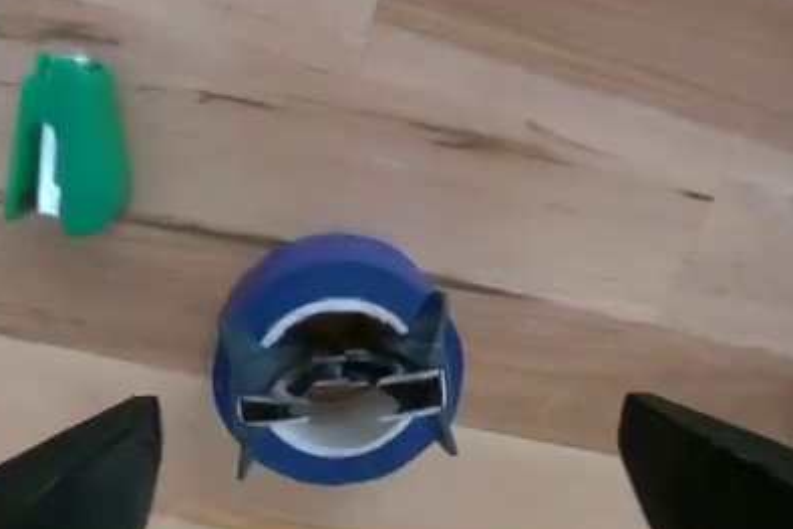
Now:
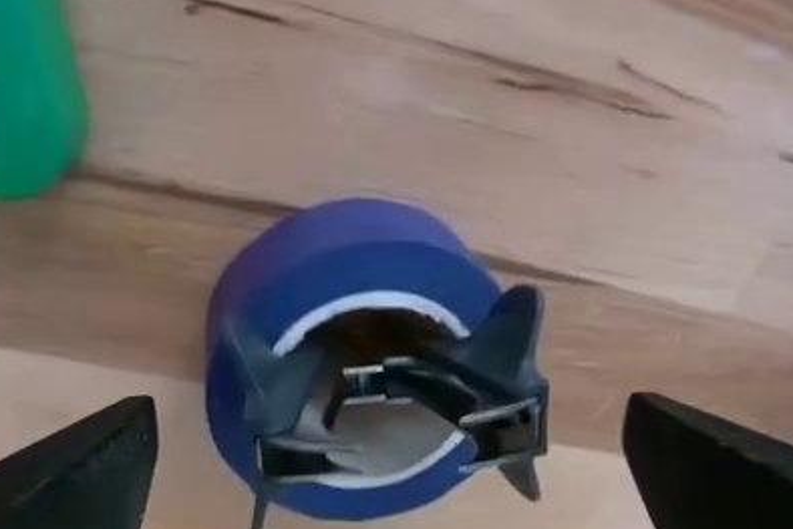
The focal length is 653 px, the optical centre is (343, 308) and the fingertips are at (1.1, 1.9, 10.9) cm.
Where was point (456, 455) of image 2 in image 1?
[404, 426]
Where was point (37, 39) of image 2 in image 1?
[97, 127]
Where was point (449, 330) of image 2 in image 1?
[393, 328]
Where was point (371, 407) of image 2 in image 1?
[337, 389]
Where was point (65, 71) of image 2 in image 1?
[116, 148]
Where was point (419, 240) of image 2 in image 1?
[367, 260]
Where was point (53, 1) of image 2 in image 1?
[109, 102]
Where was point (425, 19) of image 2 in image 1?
[376, 100]
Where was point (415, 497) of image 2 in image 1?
[381, 467]
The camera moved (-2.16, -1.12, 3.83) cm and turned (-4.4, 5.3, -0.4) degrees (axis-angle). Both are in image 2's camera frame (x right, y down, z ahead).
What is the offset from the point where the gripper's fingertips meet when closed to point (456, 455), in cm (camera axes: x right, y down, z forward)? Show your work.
Match in image 1: (404, 426)
Lens distortion: small
Without the rotation = (404, 426) rotated by (4.4, -5.3, 0.4) degrees = (342, 375)
Shift in x = 342 - 456 = -114 px
Pixels from centre = 342 - 343 = -1 px
Depth = (focal length * move right - pixels from centre * move ahead) / shift = (653 * (-2.16) - (-1) * 3.83) / (-114) = (-1410.48 - (-3.83)) / (-114) = -1406.65 / (-114) = 12.3 cm
Right of the camera = (x - centre x) * depth / focal length = (456 - 343) * 12.3 / 653 = 2.1 cm
Down from the camera = (y - centre y) * depth / focal length = (455 - 308) * 12.3 / 653 = 2.8 cm
Offset = (right, down, depth) - fingertips = (2.1, 2.8, 12.3) - (1.1, 1.9, 10.9) = (1.0, 0.9, 1.4) cm
Is that point where the fingertips would close? maybe
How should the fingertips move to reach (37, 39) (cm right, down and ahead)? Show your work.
Match in image 1: (97, 127)
Lens distortion: small
Without the rotation = (97, 127) rotated by (4.4, -5.3, 0.4) degrees = (19, 61)
Shift in y = 61 - 39 = 22 px
Pixels from centre = 61 - 308 = -247 px
Depth = (focal length * move down - pixels from centre * move ahead) / shift = (653 * (-1.12) - (-247) * 3.83) / 22 = (-731.36 - (-946.01)) / 22 = 214.65 / 22 = 9.8 cm
Right of the camera = (x - centre x) * depth / focal length = (37 - 343) * 9.8 / 653 = -4.6 cm
Down from the camera = (y - centre y) * depth / focal length = (39 - 308) * 9.8 / 653 = -4.0 cm
Offset = (right, down, depth) - fingertips = (-4.6, -4.0, 9.8) - (1.1, 1.9, 10.9) = (-5.7, -5.9, -1.1) cm
Is that point where the fingertips would close? no
